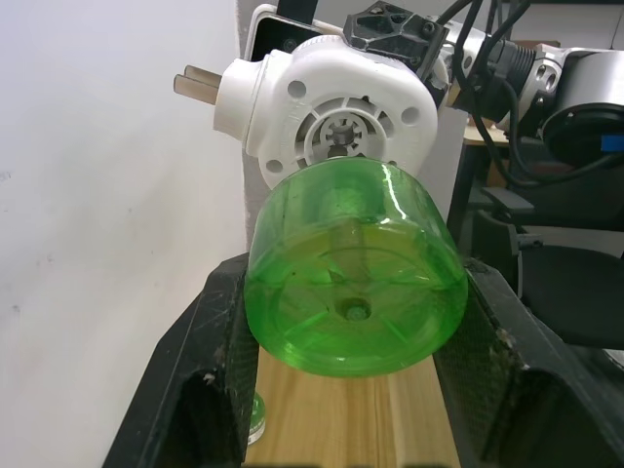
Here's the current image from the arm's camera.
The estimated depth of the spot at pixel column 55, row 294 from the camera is 0.25 metres.
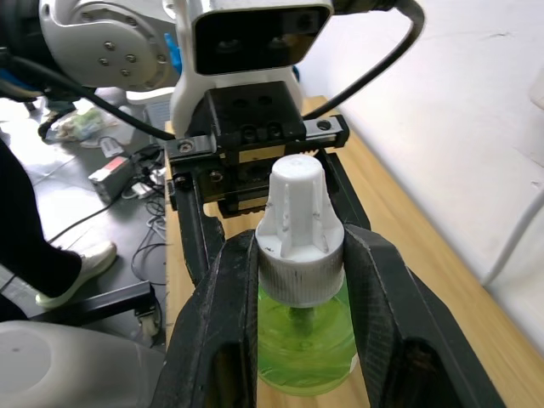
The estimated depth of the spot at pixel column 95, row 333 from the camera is 0.35 metres.
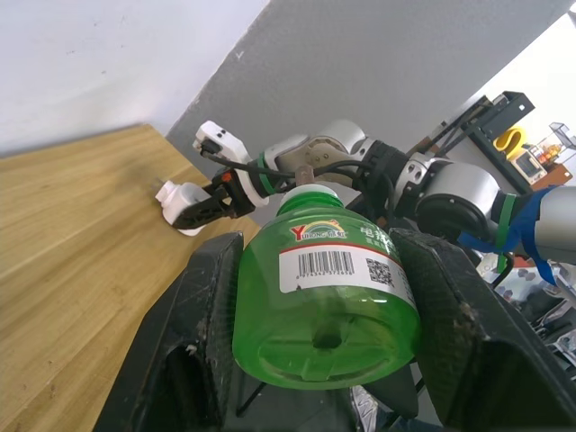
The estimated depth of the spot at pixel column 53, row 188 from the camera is 0.37 metres.
